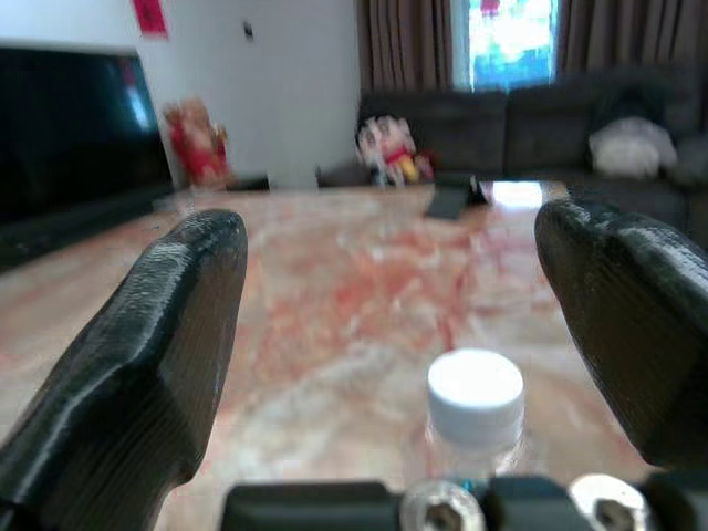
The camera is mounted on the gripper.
The surface at 364,453 is how far from the camera? Roughly is fine. Don't use digits.
Twenty-eight centimetres.
Depth of the surface at 372,323 from the viewer? Roughly is fine. Don't use digits.
Forty-three centimetres.
Camera-to-surface at 475,349 range? Roughly is fine. Don't use digits.
Thirty-eight centimetres.
For this image, determine the depth of the surface at 495,229. Roughly is fine. Don't use digits.
Sixty-five centimetres.
Which one's nearer, the surface at 508,311 or the surface at 287,458?
The surface at 287,458.
